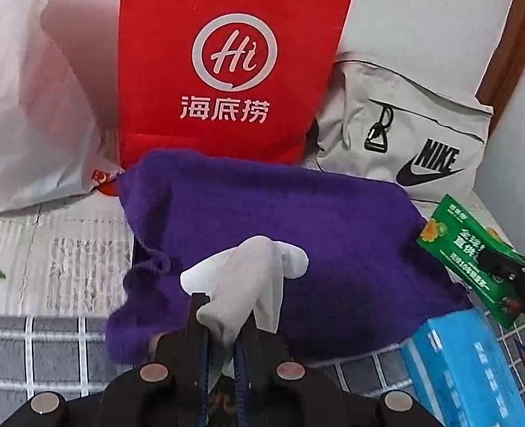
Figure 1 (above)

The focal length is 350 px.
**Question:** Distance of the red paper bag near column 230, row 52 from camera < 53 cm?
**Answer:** yes

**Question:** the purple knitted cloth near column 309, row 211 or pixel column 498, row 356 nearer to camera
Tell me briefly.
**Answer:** The closer one is pixel column 498, row 356.

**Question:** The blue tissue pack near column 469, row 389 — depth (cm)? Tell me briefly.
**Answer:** That's 23.3 cm.

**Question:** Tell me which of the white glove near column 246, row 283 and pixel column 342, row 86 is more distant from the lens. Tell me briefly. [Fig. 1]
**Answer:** The farther one is pixel column 342, row 86.

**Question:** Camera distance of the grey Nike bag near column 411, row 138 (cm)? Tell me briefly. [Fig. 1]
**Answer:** It's 43.8 cm away.

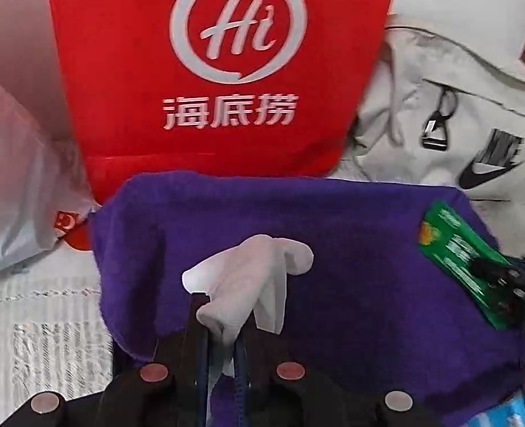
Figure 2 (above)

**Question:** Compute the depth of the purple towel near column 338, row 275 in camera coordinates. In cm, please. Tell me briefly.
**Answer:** Depth: 27.4 cm.

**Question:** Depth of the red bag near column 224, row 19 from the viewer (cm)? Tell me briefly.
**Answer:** It's 18.6 cm away.

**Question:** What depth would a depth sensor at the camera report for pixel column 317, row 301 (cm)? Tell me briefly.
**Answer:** Roughly 25.5 cm from the viewpoint.

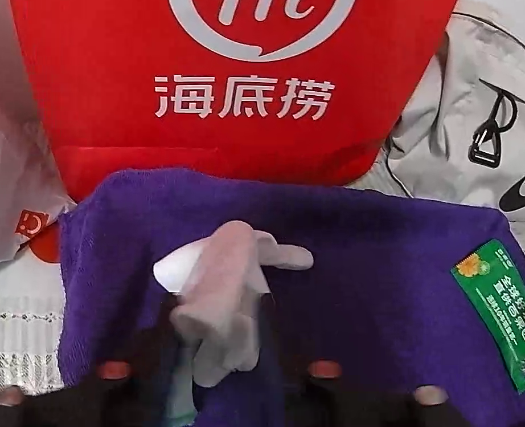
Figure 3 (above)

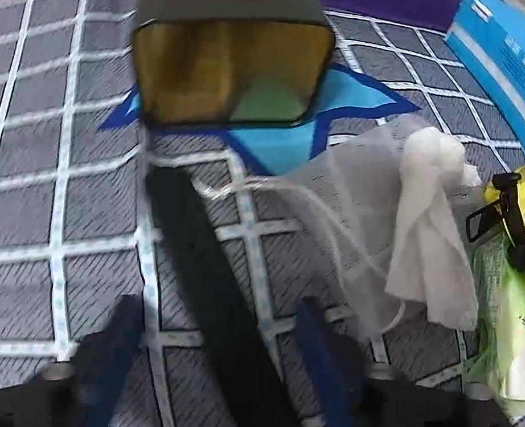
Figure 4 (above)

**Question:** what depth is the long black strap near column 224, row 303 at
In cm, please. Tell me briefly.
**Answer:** Around 11.9 cm.

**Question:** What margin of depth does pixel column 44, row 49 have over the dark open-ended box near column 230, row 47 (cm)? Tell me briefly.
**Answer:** Looks like 4.7 cm.

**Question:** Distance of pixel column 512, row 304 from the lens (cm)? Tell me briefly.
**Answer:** Roughly 11.1 cm from the viewpoint.

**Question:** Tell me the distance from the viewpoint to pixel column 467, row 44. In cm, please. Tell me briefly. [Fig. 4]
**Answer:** That's 21.8 cm.

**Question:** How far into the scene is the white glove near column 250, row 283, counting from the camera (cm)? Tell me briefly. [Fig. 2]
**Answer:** 11.9 cm from the camera.

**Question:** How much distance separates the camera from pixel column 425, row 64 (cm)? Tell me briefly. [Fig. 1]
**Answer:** It's 55.5 cm away.

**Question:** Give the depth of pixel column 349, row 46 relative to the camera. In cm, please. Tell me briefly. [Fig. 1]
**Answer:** The depth is 48.7 cm.

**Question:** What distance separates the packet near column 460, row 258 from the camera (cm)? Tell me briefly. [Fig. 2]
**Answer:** About 28.8 cm from the camera.

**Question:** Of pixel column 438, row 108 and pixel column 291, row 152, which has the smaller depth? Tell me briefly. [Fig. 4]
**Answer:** Pixel column 291, row 152, it seems.

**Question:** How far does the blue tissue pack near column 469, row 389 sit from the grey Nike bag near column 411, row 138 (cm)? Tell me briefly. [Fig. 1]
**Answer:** roughly 32.1 cm

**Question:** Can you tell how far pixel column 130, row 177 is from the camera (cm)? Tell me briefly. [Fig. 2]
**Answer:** Its depth is about 25.6 cm.

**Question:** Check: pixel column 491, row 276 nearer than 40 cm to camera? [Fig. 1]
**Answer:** yes

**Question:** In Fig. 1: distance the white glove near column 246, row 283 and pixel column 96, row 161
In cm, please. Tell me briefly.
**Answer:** Around 31.1 cm, point to point.

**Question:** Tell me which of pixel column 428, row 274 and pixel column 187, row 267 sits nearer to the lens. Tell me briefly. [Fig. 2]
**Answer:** Pixel column 187, row 267 is closer.

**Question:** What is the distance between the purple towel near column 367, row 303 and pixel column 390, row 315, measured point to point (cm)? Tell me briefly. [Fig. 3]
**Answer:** My estimate is 2.0 cm.

